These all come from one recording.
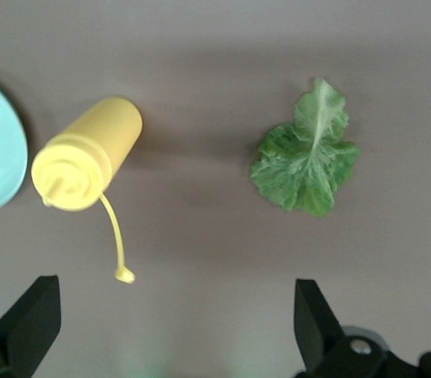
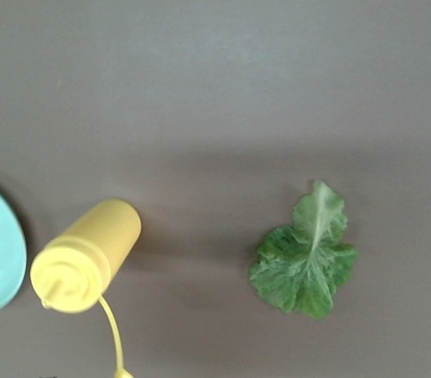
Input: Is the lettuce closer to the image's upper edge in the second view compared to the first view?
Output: No
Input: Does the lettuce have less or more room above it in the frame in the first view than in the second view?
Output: Less
